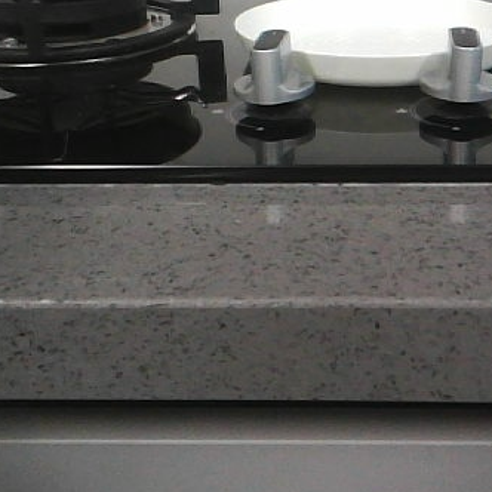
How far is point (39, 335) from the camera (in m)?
0.238
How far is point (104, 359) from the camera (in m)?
0.242
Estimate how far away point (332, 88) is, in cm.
40.6
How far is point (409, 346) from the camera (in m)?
0.237
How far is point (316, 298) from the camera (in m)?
0.234
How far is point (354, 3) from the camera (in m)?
0.550
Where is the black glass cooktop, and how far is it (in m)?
(215, 110), 0.842 m
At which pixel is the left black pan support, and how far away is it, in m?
(171, 43), 0.493 m
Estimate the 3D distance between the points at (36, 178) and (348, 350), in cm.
16.4
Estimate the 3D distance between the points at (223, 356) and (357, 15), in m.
0.363
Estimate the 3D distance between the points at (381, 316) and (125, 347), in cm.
8.5
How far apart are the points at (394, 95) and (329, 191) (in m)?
0.110
